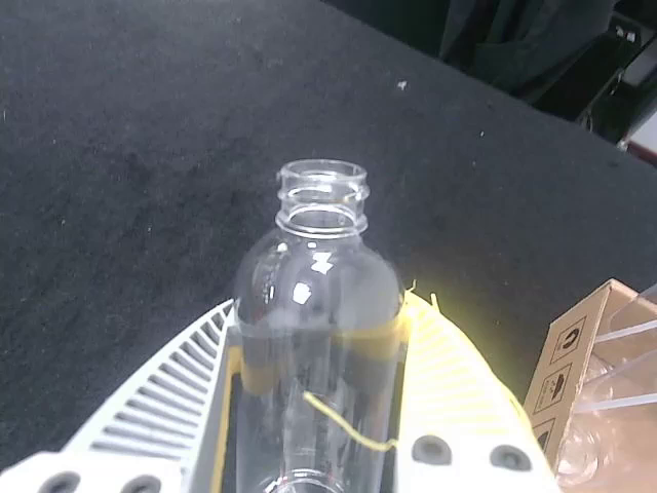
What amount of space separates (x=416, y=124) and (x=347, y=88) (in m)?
0.064

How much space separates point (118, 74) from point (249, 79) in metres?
0.096

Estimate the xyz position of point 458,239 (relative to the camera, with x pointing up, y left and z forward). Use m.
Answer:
(0.001, -0.094, 0.310)

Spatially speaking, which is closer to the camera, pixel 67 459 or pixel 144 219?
pixel 67 459

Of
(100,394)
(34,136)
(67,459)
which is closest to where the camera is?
(67,459)

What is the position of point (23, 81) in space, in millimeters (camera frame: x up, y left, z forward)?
(111, 204, 324)

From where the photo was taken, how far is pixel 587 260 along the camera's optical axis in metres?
0.318

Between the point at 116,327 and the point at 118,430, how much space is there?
0.167m

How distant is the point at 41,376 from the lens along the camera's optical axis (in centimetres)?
21.5

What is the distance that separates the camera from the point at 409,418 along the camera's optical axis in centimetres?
8.8

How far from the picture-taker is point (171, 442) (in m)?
0.082

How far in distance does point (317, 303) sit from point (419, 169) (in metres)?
0.259

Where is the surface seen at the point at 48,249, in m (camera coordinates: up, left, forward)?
(-0.004, 0.145, 0.253)

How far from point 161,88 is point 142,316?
18.5 cm

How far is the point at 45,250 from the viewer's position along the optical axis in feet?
0.828

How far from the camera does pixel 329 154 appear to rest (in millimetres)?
335

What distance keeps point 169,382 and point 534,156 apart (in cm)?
36.0

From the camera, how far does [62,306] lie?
0.775 ft

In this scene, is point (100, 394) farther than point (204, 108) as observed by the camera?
No

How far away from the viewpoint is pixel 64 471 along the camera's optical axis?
0.069 metres

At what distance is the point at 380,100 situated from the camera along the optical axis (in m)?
0.384

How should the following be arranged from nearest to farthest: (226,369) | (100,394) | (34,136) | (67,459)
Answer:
(67,459)
(226,369)
(100,394)
(34,136)

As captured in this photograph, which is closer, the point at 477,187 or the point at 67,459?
the point at 67,459
